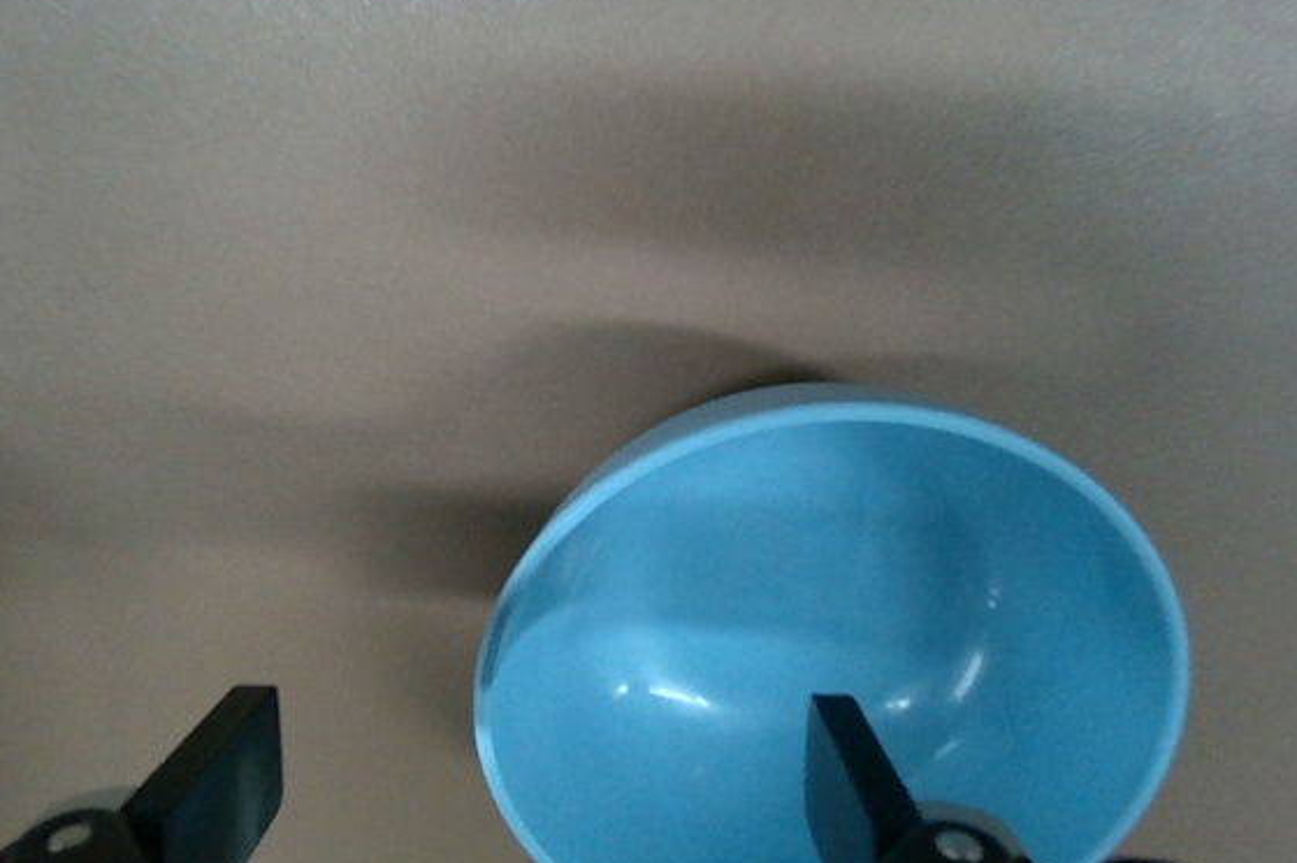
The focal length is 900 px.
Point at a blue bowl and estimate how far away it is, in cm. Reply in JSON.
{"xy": [796, 541], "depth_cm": 21.5}
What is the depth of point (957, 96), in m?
0.182
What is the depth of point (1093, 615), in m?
0.182
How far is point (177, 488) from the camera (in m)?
0.221
